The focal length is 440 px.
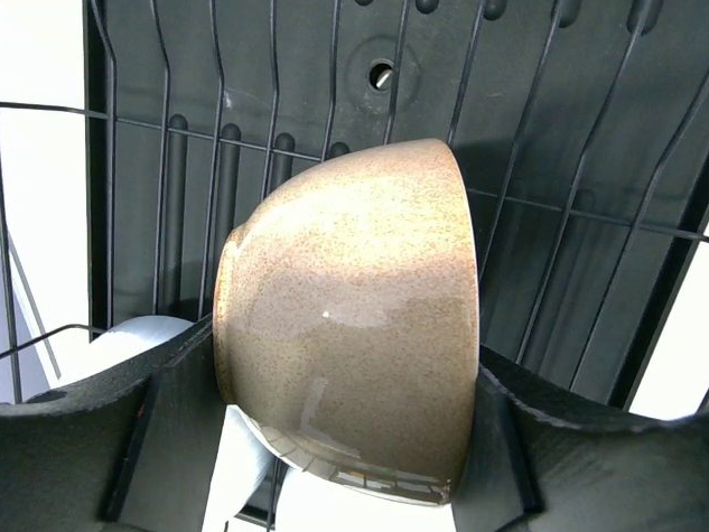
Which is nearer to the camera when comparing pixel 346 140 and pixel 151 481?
pixel 151 481

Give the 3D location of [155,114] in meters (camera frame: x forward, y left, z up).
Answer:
(0.235, 0.108, 0.082)

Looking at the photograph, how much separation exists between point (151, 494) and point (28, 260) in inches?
11.00

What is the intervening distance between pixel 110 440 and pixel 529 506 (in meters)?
0.067

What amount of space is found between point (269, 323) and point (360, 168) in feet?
0.149

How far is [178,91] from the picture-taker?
230 mm

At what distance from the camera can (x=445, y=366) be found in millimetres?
95

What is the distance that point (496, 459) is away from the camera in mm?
85

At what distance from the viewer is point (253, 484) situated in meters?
0.219

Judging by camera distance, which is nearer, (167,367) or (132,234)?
(167,367)

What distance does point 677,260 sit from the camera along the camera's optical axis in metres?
0.195

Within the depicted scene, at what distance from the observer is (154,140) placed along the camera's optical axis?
23.9cm

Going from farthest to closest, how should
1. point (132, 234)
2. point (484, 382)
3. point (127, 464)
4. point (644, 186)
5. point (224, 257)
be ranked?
point (132, 234) > point (644, 186) > point (224, 257) > point (484, 382) > point (127, 464)

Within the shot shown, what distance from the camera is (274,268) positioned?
106 millimetres

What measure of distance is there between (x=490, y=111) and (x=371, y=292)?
14.4cm

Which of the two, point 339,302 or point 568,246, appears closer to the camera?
point 339,302

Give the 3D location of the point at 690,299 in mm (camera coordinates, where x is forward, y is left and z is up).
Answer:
(214, -165, -17)

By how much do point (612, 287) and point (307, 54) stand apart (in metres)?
0.184

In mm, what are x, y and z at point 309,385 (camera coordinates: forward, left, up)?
(102, 10, -28)

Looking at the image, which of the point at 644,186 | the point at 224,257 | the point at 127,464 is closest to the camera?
the point at 127,464

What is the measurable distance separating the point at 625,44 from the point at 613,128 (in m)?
0.034

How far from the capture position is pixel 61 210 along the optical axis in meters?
0.266

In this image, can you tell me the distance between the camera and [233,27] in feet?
0.712
